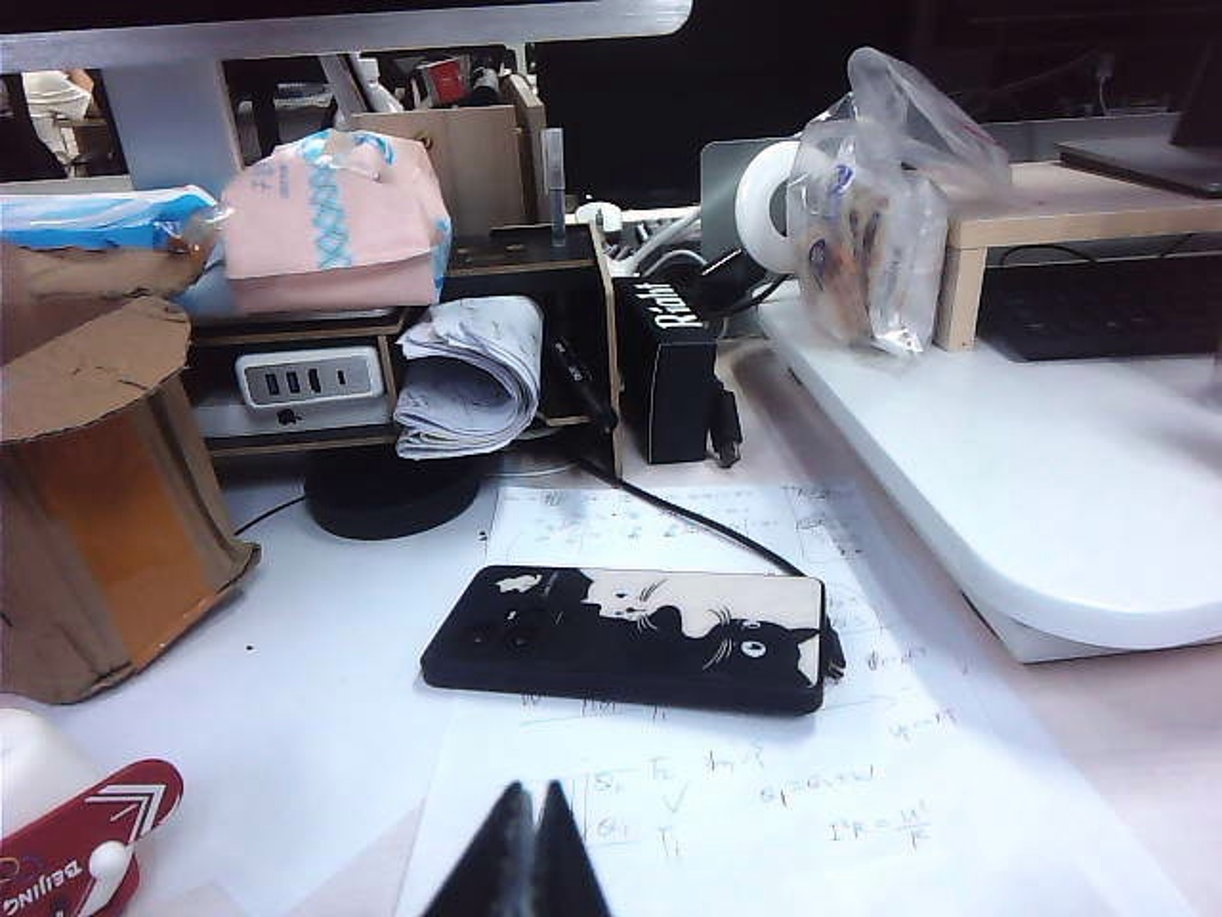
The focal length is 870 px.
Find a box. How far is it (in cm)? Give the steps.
Location: (104, 497)
Edges: (128, 302), (128, 677)
Size in the image = 677 - 302 = 375 px
Physical size ≈ 16.0 cm
Distance from the camera = focal length × physical size / size in the image = 870 × 16.0 / 375 = 37.1 cm
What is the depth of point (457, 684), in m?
0.37
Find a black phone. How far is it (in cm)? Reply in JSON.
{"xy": [631, 639], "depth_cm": 37.0}
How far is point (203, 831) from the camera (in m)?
0.30
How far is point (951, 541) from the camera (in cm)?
36.7
